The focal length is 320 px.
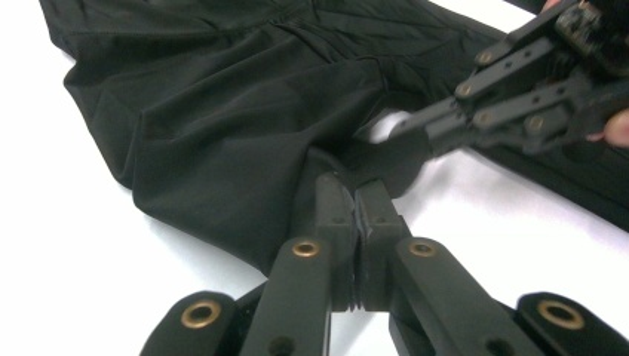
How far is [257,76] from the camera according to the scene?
237 millimetres

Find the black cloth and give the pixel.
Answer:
[223, 111]

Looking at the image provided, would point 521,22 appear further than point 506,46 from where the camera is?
Yes

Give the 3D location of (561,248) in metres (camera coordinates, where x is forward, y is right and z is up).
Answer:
(0.207, 0.160, -0.046)

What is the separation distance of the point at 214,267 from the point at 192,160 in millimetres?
55

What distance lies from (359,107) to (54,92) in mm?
199

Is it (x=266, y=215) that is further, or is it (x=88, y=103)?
(x=88, y=103)

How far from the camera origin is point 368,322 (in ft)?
0.520

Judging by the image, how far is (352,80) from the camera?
0.222 meters

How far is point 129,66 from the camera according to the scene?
22.9cm

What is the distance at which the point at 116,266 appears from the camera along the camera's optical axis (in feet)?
0.503

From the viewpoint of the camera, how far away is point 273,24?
0.289 m

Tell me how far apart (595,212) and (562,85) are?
13.8 centimetres

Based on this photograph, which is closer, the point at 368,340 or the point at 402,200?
the point at 368,340

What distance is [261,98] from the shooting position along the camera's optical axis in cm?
19.4

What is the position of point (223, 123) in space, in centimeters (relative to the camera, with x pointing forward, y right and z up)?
(17.2, -4.9, 2.9)

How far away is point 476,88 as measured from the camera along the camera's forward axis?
0.167 metres

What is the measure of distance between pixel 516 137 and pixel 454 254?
0.246ft
